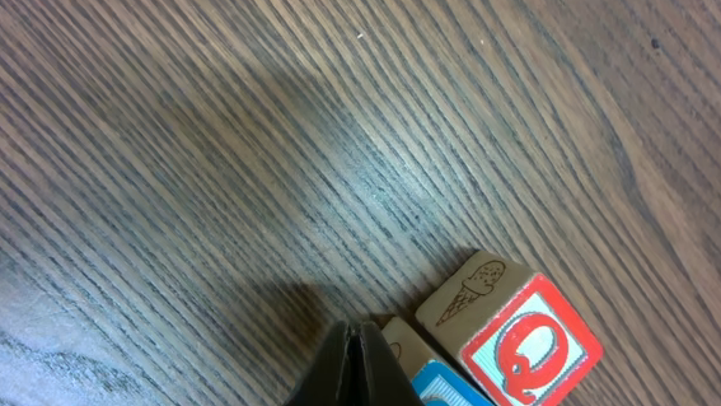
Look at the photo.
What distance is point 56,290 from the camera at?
105 mm
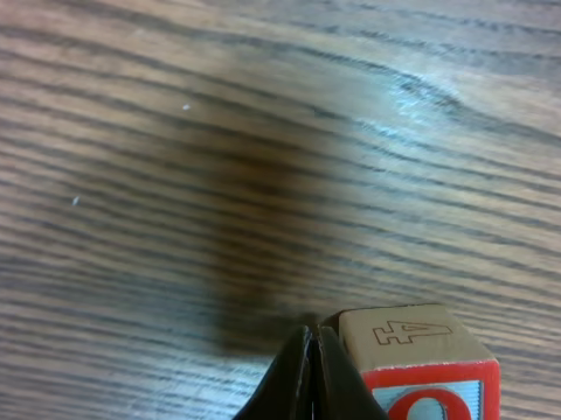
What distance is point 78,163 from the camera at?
102 mm
